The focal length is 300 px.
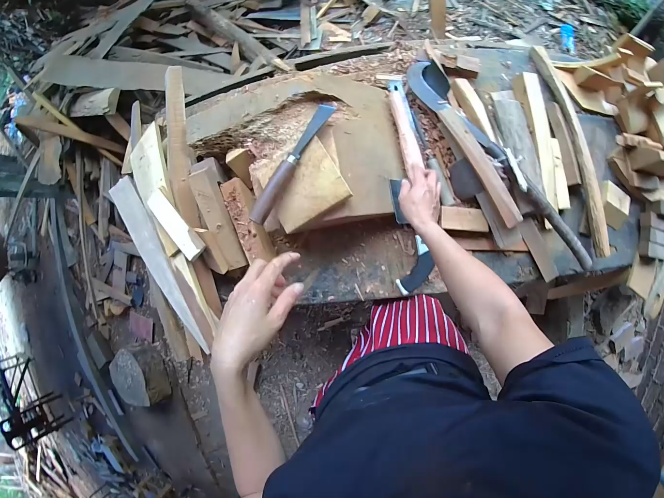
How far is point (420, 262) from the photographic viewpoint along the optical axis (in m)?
0.648

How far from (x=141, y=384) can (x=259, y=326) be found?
1.527 meters

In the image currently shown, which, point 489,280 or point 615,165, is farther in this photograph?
point 615,165

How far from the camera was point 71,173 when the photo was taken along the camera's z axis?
1166 millimetres

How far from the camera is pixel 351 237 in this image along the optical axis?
0.706m

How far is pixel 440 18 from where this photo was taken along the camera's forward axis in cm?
94.0

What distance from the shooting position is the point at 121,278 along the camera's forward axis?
58.16 inches

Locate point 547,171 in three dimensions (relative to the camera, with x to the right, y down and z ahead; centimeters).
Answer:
(52.4, -19.2, 56.7)

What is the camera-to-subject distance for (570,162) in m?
0.549

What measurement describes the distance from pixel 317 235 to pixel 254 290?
0.409 metres

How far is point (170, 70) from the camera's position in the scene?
590 mm

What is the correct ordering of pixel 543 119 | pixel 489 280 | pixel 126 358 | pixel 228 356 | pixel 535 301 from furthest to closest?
pixel 126 358
pixel 535 301
pixel 543 119
pixel 489 280
pixel 228 356

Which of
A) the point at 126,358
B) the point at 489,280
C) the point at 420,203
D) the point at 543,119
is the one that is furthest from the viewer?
the point at 126,358

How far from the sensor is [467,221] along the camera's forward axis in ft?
1.997

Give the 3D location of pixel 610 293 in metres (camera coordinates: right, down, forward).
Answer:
(1.371, 0.206, 0.969)

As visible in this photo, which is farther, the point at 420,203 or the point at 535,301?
the point at 535,301

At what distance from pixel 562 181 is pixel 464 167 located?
286 mm

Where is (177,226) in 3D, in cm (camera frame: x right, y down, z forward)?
(-35.2, -5.3, 61.0)

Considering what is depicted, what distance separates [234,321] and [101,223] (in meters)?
1.661

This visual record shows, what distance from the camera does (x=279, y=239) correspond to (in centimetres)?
73.2

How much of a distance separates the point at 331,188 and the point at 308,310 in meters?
0.965

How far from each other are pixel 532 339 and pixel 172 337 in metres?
0.784

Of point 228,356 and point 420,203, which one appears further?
point 420,203
